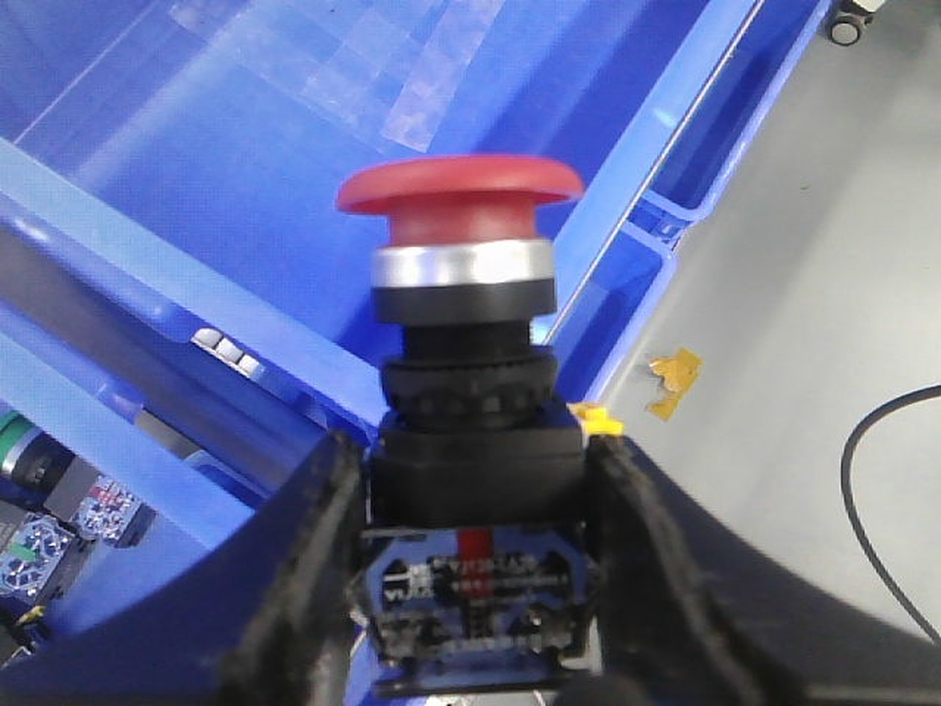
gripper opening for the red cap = 12 mm
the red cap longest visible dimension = 39 mm
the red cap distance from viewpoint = 109 mm
